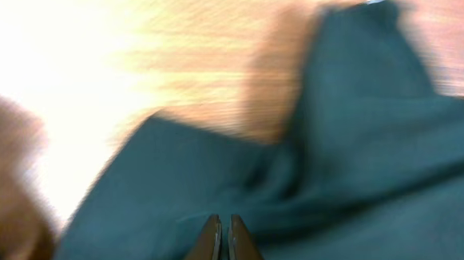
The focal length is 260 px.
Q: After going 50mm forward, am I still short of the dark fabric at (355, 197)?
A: yep
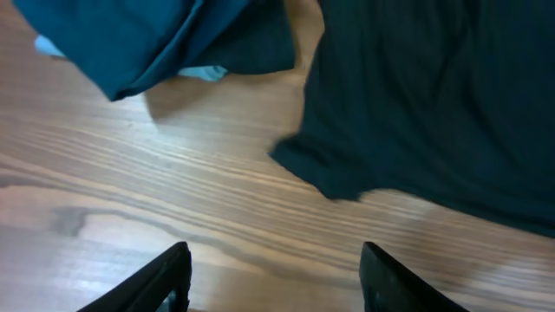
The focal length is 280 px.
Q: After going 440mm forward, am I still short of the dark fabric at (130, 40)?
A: nope
